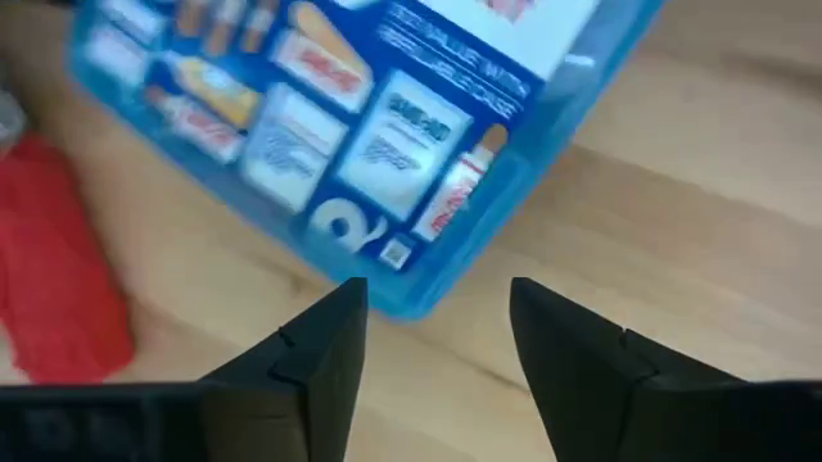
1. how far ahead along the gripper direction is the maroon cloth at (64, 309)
7.7cm
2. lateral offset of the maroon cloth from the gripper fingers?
17.6cm to the left
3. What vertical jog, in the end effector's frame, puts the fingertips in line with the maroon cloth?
4.9cm down
